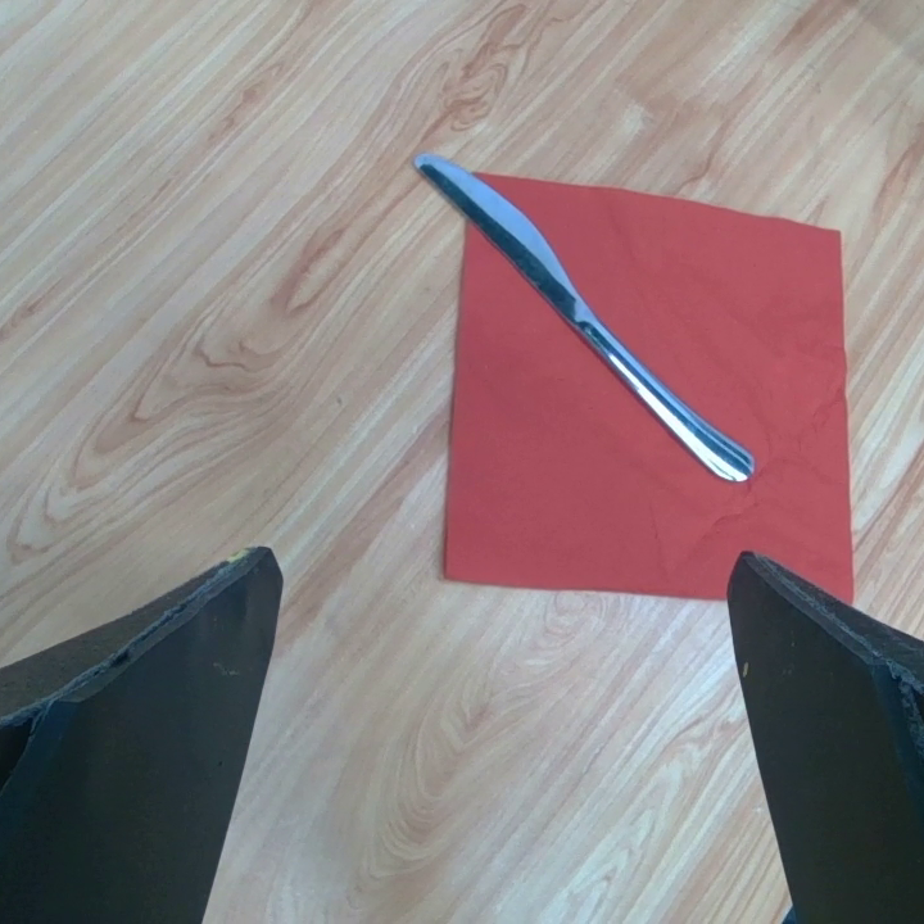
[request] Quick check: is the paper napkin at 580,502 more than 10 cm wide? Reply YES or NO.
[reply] YES
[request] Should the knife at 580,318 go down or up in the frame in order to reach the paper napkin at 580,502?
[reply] down
